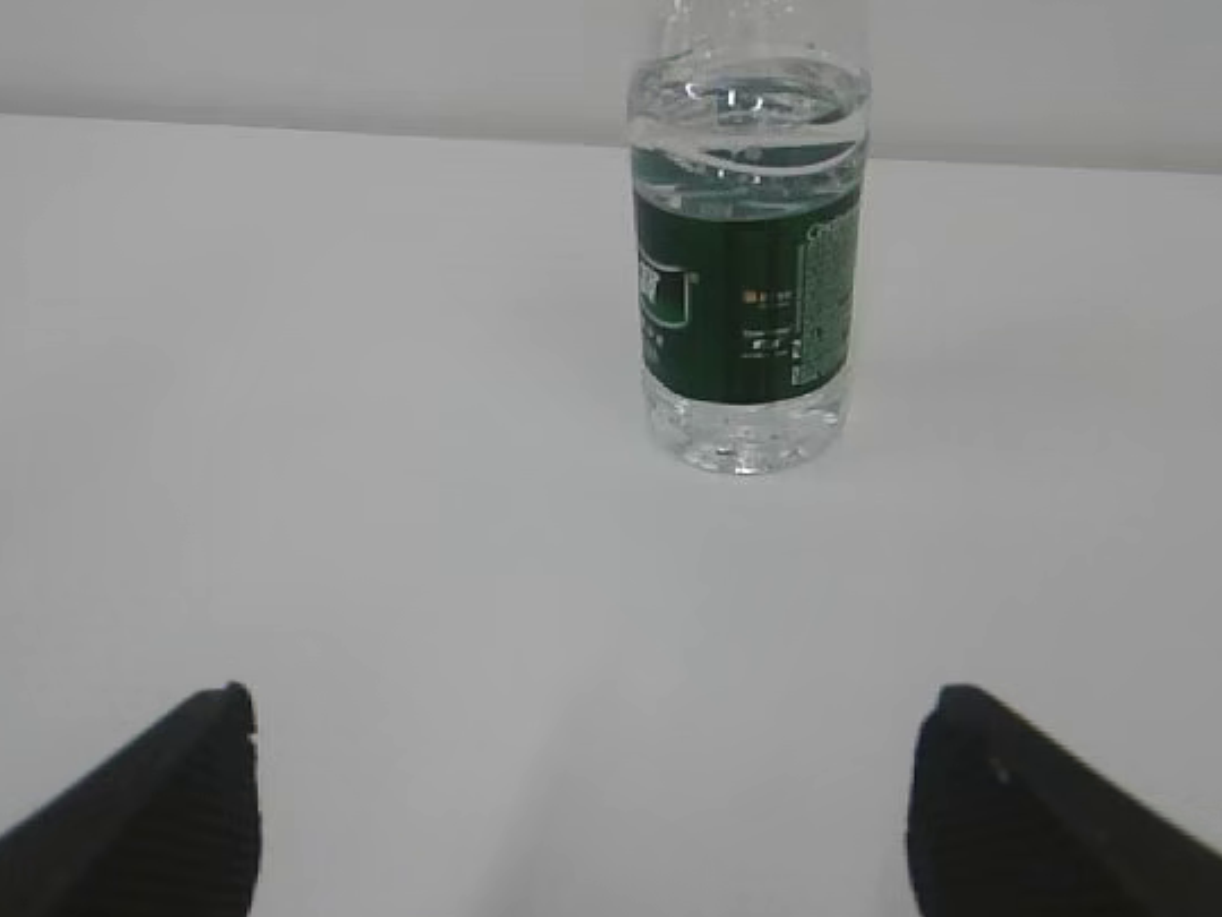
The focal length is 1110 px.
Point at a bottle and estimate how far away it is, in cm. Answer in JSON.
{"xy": [752, 96], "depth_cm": 26.0}
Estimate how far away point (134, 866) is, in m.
0.091
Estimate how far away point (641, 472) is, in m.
0.325
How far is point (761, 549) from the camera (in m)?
0.294
